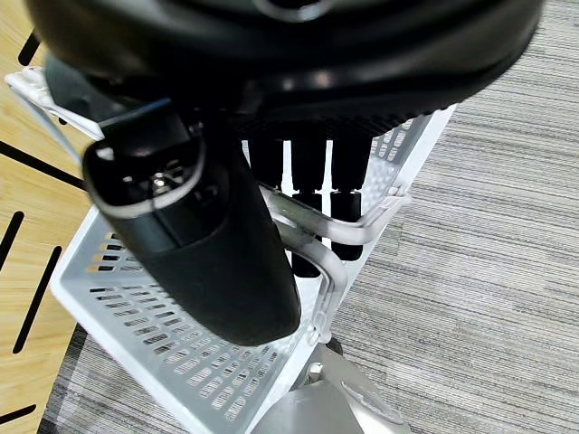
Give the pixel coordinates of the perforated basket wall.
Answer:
[137, 307]

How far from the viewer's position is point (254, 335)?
8.7cm

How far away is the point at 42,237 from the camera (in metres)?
0.47

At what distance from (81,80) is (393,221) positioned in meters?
0.64

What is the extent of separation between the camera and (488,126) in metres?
0.64

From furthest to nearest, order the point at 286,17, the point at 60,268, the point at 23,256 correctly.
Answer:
the point at 23,256
the point at 60,268
the point at 286,17

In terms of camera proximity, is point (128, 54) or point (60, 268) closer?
point (128, 54)

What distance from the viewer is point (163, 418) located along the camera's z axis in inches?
23.64

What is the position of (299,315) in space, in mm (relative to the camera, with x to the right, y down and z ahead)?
(4, 31, 97)

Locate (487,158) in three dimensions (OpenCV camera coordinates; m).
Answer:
(0.451, -0.155, 0.622)

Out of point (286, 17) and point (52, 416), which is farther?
point (52, 416)

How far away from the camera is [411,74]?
0.168 feet

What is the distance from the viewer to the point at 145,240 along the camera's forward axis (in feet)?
0.19

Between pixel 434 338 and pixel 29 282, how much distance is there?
2.453 feet

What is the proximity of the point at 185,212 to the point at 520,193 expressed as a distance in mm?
754

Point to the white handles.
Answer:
(363, 227)

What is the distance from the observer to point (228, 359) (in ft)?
0.97

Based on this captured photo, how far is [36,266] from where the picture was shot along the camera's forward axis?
1.521 feet

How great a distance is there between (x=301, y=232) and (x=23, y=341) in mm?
622
